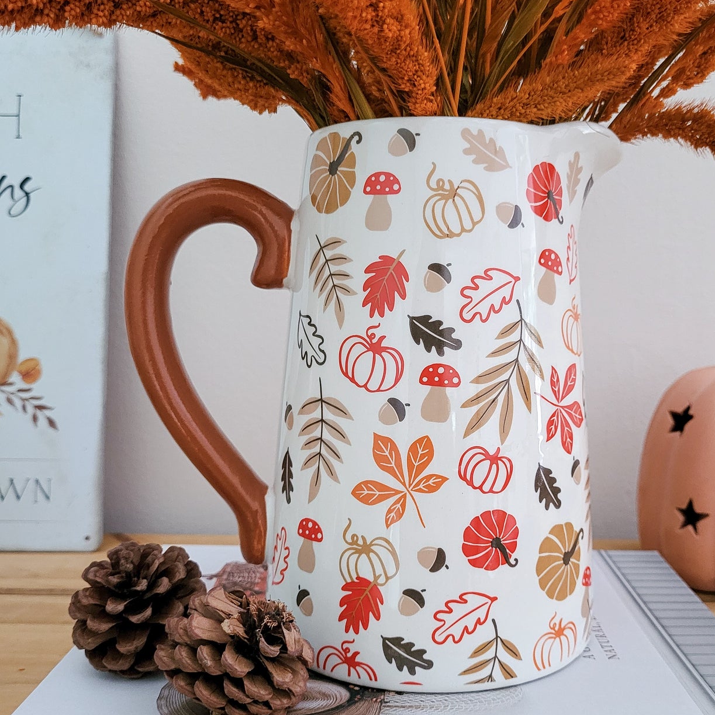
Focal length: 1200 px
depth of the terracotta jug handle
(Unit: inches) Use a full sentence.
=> The terracotta jug handle appears at a camera distance of 16.8 inches.
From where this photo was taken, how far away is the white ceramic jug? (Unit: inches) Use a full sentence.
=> From the lens, the white ceramic jug is about 15.2 inches away.
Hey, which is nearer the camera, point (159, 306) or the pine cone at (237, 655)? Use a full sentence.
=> Comparing how far point (159, 306) and the pine cone at (237, 655) are from the camera, the nearer is the pine cone at (237, 655).
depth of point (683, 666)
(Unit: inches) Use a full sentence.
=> The photo places point (683, 666) at a depth of 16.7 inches.
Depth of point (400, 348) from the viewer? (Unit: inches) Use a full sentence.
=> Point (400, 348) sits 15.2 inches from the camera.
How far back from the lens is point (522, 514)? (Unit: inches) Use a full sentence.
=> The distance between the lens and point (522, 514) is 15.5 inches.
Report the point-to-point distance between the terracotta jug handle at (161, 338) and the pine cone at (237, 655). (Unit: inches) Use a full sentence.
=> Measured point to point, the terracotta jug handle at (161, 338) and the pine cone at (237, 655) are 4.9 inches apart.
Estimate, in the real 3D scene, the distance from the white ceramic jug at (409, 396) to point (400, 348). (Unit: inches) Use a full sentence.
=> The vector from the white ceramic jug at (409, 396) to point (400, 348) has a length of 0.6 inches.
